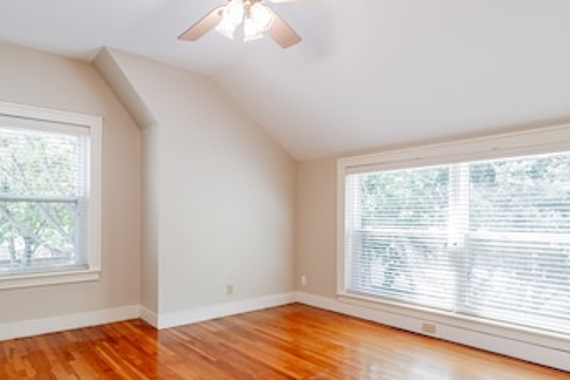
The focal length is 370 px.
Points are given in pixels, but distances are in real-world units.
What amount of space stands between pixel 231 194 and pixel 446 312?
104 inches

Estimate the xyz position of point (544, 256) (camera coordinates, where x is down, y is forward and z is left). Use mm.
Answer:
(576, 3195, -2099)

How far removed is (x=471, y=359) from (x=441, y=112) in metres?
2.16

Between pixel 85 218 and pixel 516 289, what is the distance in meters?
4.18

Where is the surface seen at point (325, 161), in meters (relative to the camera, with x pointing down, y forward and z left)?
(-0.32, 4.98, -0.49)

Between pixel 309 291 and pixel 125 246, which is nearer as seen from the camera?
pixel 125 246

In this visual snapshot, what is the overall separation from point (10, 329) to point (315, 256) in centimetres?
351

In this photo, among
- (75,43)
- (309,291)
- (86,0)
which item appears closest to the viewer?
(86,0)

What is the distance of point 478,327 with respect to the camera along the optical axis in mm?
3442

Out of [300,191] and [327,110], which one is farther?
[300,191]

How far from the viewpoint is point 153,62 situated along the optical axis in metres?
3.83

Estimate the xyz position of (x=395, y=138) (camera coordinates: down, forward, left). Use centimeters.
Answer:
(-51, 414, -114)

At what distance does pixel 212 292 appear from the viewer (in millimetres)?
4156

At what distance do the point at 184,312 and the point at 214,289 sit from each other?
456 millimetres

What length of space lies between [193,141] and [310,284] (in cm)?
244

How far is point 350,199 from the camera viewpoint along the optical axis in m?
4.70

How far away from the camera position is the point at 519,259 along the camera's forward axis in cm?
334

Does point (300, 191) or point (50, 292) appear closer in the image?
point (50, 292)

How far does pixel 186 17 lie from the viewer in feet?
9.93

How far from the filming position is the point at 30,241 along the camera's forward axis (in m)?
3.43

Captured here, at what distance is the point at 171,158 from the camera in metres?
3.92

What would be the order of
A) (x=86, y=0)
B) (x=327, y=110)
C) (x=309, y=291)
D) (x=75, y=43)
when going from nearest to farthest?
(x=86, y=0)
(x=75, y=43)
(x=327, y=110)
(x=309, y=291)

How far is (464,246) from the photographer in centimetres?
370
